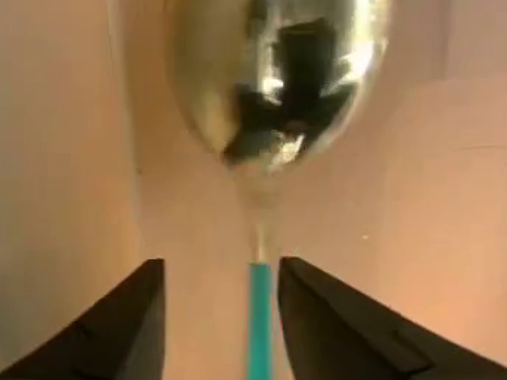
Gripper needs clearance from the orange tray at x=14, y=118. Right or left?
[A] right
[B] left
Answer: [A] right
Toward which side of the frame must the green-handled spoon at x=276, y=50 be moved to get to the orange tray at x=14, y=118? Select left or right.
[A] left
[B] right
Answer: [A] left
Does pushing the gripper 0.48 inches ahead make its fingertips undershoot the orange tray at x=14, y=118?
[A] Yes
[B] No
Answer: [A] Yes
